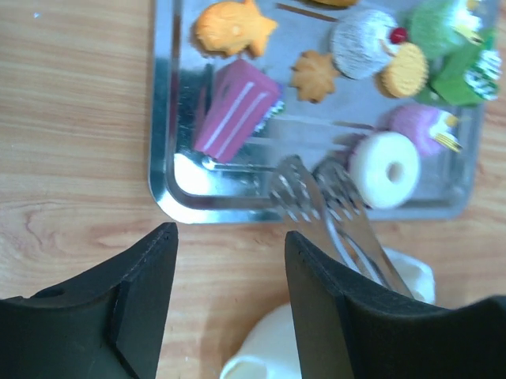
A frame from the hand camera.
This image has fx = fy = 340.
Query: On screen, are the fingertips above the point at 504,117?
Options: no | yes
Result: no
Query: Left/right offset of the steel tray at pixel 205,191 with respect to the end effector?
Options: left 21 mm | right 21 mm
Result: left 21 mm
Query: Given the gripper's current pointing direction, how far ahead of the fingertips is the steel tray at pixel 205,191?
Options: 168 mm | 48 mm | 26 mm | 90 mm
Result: 90 mm
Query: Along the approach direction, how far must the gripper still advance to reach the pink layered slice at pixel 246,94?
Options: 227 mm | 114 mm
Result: 114 mm
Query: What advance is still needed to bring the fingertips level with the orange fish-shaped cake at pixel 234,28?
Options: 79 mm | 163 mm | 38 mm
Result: 163 mm
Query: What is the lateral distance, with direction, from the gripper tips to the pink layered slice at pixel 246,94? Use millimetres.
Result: right 8 mm
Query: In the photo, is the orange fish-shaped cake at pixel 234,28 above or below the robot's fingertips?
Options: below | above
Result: above
